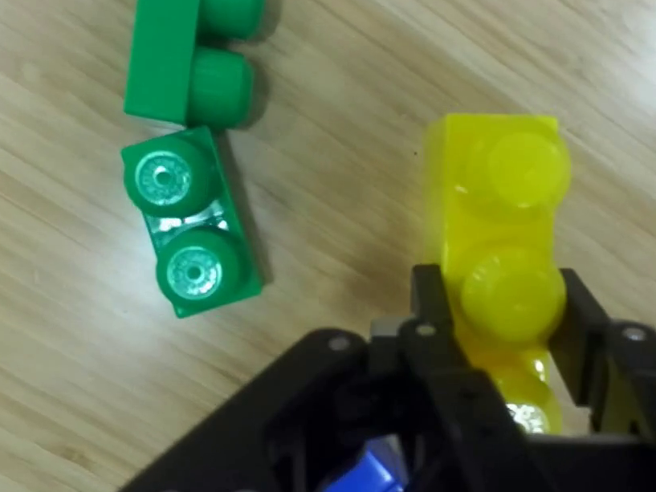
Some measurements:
is the point at <283, 108> nearer to camera compared to the three-stud yellow brick at <504, 219> no
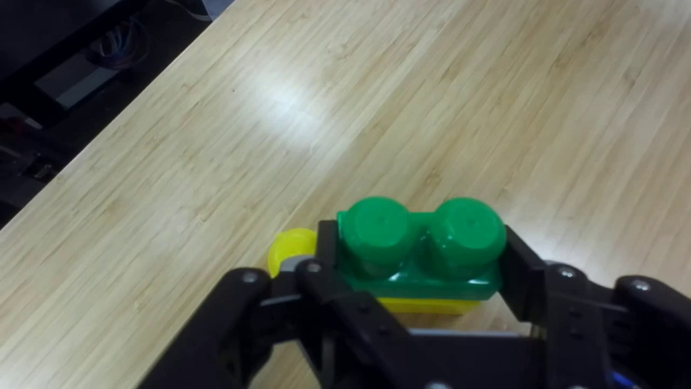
is the small green studded plastic brick at <421, 257> nearer to camera compared to the point at <294, 74> yes
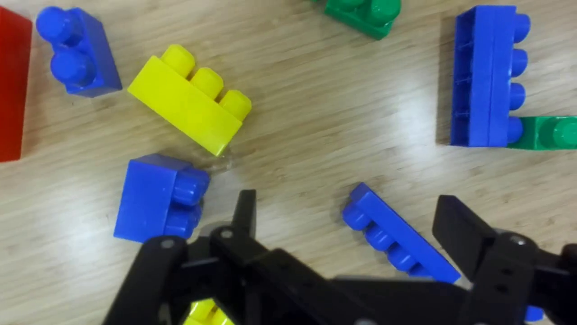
is the chunky blue brick at <151, 198> nearer to camera compared to the slim blue brick at <401, 234> yes
